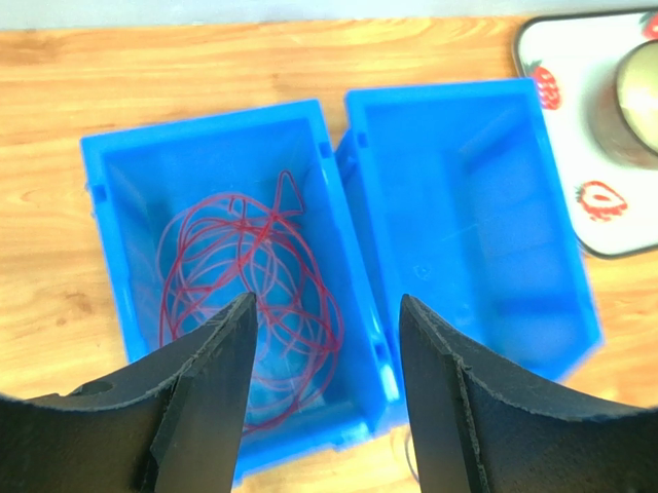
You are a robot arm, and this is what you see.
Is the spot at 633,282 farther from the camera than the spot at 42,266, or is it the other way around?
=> spot at 633,282
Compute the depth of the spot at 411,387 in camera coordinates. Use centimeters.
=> 12.2
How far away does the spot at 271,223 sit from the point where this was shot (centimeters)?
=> 38.4
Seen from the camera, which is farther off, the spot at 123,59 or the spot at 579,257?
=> spot at 123,59
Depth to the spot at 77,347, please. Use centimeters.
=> 34.4
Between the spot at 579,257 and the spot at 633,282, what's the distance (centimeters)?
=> 19.5
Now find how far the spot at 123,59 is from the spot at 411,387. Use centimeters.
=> 39.3
